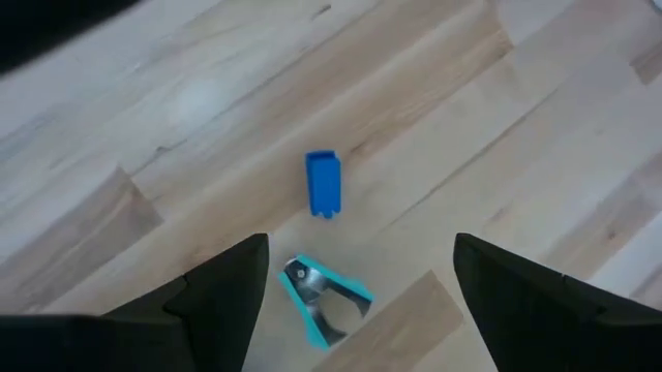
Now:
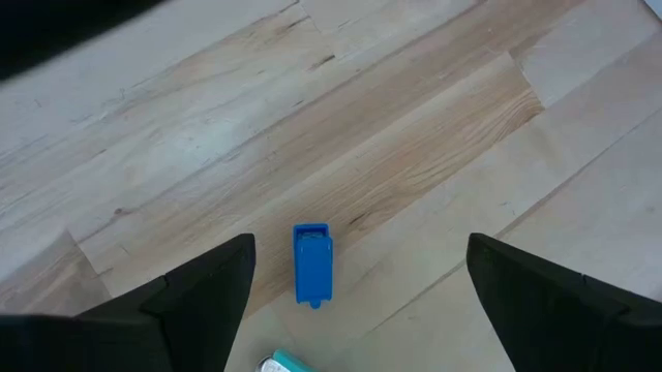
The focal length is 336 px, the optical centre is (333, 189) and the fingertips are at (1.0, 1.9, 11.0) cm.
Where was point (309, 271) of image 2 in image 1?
[322, 187]
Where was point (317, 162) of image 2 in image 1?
[321, 100]
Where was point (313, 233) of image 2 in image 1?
[323, 158]
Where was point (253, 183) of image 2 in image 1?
[269, 120]
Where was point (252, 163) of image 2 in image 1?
[267, 104]
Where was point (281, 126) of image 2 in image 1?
[288, 71]
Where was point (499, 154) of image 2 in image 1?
[474, 88]
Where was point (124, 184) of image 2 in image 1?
[161, 126]
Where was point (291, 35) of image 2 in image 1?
out of view
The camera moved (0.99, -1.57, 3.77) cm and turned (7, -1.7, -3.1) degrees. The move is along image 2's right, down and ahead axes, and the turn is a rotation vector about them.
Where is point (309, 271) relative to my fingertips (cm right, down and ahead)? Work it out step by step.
Match in image 1: (322, 187)
Lens distortion: small
Corrected for the turn = (322, 187) rotated by (-7, 1.7, 3.1) degrees = (331, 228)
Shift in y = 228 - 271 = -43 px
Pixels from centre = 228 - 189 = 39 px
Depth = (focal length · move down - pixels from centre · move ahead) / shift = (336 · (-1.57) - 39 · 3.77) / (-43) = (-527.52 - 147.03) / (-43) = -674.55 / (-43) = 15.7 cm
Right of the camera = (x - centre x) · depth / focal length = (309 - 333) · 15.7 / 336 = -1.1 cm
Down from the camera = (y - centre y) · depth / focal length = (271 - 189) · 15.7 / 336 = 3.8 cm
From the fingertips = (right, down, depth) - fingertips = (-1.1, 3.8, 15.7) - (1.0, 1.9, 11.0) = (-2.1, 1.9, 4.7) cm
Between the fingers? no
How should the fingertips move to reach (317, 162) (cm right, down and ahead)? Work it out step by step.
Match in image 1: (321, 100)
Lens distortion: small
Corrected for the turn = (321, 100) rotated by (-7, 1.7, 3.1) degrees = (335, 143)
Shift in y = 143 - 162 = -19 px
Pixels from centre = 143 - 189 = -46 px
Depth = (focal length · move down - pixels from centre · move ahead) / shift = (336 · (-1.57) - (-46) · 3.77) / (-19) = (-527.52 - (-173.42)) / (-19) = -354.1 / (-19) = 18.6 cm
Right of the camera = (x - centre x) · depth / focal length = (317 - 333) · 18.6 / 336 = -0.9 cm
Down from the camera = (y - centre y) · depth / focal length = (162 - 189) · 18.6 / 336 = -1.5 cm
From the fingertips = (right, down, depth) - fingertips = (-0.9, -1.5, 18.6) - (1.0, 1.9, 11.0) = (-1.9, -3.4, 7.6) cm
Between the fingers? no
